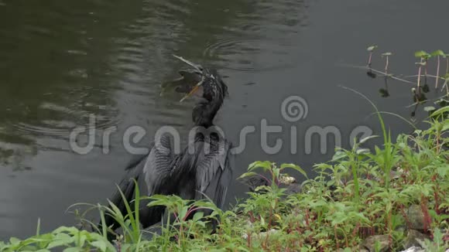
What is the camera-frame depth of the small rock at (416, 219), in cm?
724.2
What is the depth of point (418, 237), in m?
6.857
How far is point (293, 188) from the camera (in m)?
10.039
